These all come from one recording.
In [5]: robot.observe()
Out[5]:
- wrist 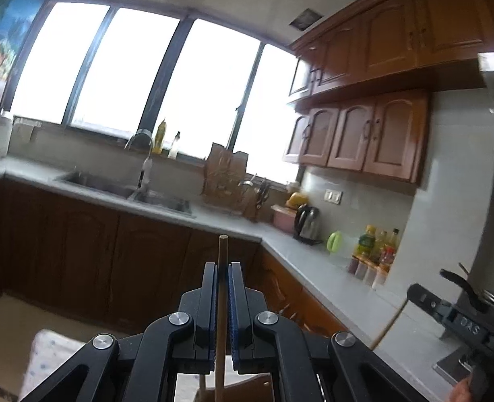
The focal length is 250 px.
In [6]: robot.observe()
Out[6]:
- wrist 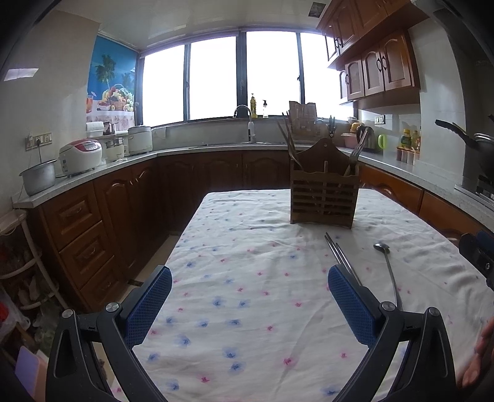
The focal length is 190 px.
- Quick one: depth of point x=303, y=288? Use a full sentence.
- In camera coordinates, point x=303, y=288 has a depth of 0.21 meters.
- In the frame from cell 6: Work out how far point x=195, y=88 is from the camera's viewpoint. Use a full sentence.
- The distance between the camera and point x=195, y=88 comes out to 1.74 meters.
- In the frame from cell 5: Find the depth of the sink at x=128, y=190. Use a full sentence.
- The distance from the camera to the sink at x=128, y=190 is 1.29 meters.
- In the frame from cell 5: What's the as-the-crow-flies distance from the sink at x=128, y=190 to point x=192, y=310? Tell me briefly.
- Straight-line distance, the sink at x=128, y=190 to point x=192, y=310: 1.36 meters.
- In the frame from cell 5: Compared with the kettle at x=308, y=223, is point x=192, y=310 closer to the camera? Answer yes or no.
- yes
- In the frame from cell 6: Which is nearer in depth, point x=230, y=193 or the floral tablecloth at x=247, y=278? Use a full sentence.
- Of point x=230, y=193 and the floral tablecloth at x=247, y=278, the camera is closer to the floral tablecloth at x=247, y=278.
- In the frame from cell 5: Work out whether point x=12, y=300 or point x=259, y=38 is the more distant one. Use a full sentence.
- Between point x=259, y=38 and point x=12, y=300, the one that lies farther from the camera is point x=259, y=38.
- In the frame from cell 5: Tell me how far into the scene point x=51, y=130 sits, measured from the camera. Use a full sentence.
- The photo places point x=51, y=130 at a depth of 1.21 meters.
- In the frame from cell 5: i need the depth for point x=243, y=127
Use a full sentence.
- From the lens, point x=243, y=127 is about 1.71 meters away.
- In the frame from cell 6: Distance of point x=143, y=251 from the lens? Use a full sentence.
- The photo places point x=143, y=251 at a depth of 1.15 meters.
